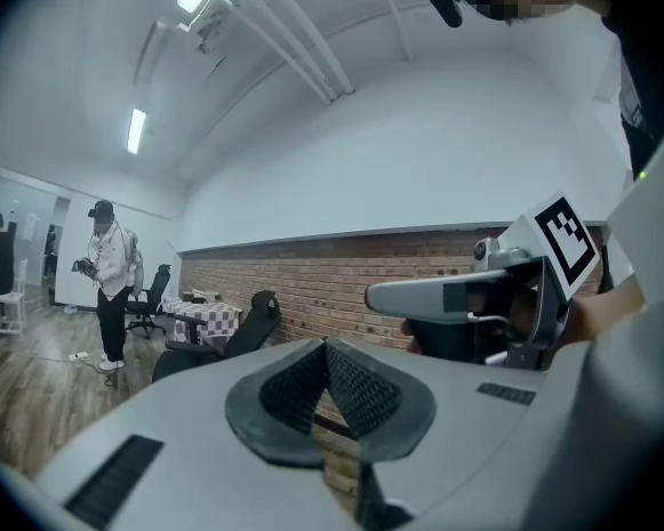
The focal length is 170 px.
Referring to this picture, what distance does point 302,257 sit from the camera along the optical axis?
1347 millimetres

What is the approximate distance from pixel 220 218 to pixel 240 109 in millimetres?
1479

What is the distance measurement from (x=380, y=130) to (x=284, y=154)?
93.6cm

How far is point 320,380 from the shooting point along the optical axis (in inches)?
3.98

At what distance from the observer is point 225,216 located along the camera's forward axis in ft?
6.048

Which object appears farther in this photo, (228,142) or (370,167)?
(228,142)

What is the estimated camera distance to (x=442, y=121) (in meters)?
0.769

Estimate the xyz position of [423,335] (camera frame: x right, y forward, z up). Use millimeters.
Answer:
(76, 133, -59)

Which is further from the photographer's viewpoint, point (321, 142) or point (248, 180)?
point (248, 180)

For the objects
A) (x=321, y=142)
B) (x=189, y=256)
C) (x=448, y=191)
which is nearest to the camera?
(x=448, y=191)

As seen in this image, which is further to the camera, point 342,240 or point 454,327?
point 342,240

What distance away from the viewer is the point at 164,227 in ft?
8.832

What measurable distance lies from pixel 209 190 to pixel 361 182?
2680mm

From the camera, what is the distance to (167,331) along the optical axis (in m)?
2.119

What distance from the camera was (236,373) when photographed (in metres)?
0.065

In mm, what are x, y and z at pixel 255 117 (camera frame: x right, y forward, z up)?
(-986, 1679, 1947)

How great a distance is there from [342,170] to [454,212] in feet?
2.475

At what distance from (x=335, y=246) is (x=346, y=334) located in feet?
1.972

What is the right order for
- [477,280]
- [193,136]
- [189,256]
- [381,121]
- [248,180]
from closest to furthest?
[477,280]
[381,121]
[248,180]
[193,136]
[189,256]

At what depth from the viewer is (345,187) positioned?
1.063 m

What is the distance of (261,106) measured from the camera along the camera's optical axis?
1.531m

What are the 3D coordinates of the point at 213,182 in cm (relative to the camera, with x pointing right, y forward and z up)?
(-197.2, 231.2, 137.4)

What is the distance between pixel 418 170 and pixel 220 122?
2.665 meters
